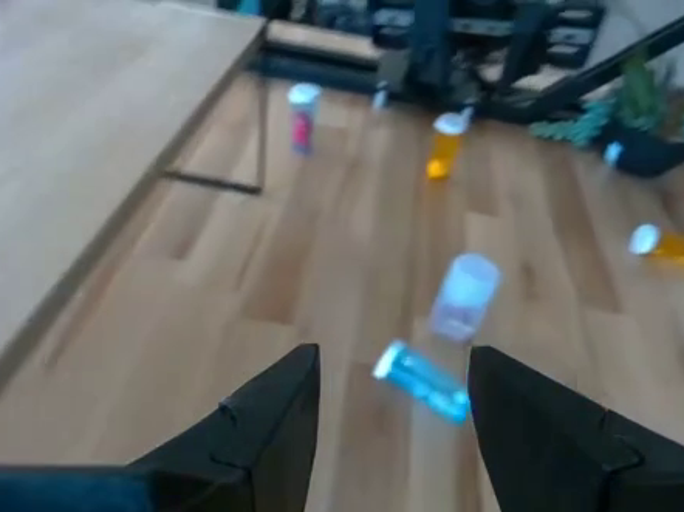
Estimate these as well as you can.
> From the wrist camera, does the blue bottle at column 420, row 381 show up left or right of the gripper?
right
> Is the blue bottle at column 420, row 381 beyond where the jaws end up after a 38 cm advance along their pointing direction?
Nope
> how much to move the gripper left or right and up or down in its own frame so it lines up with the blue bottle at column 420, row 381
2.9 cm to the right, 11.4 cm down
